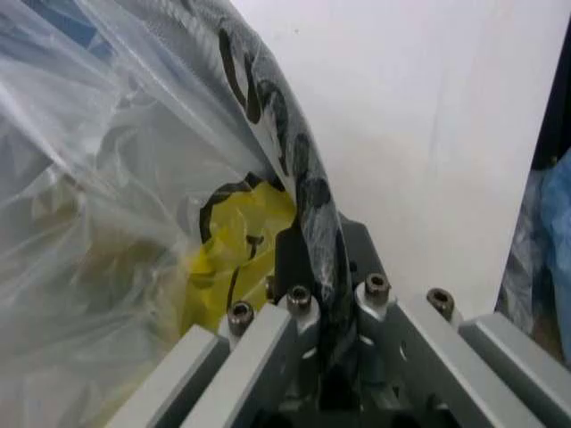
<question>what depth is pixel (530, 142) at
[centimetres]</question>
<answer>32.8</answer>
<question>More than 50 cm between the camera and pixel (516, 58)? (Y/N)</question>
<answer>N</answer>
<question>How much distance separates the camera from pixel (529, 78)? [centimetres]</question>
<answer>30.0</answer>
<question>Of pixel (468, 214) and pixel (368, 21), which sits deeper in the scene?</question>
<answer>pixel (468, 214)</answer>
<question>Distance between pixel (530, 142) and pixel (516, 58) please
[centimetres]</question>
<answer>8.2</answer>
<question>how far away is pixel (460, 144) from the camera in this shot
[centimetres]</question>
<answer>32.7</answer>
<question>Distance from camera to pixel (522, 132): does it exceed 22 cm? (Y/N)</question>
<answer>Y</answer>
